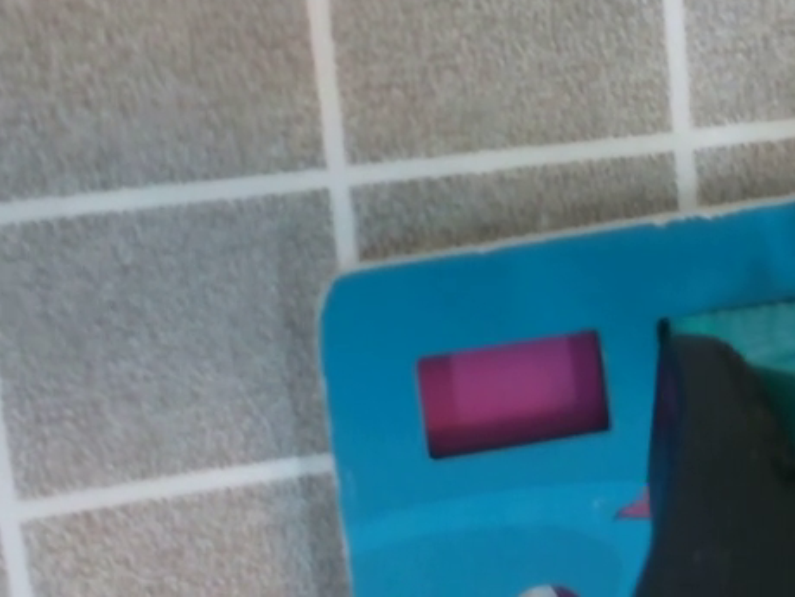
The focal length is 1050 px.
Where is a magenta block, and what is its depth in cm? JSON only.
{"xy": [508, 391], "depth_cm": 14.4}
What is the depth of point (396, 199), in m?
0.146
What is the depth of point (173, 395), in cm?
14.6
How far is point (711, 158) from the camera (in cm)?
15.0
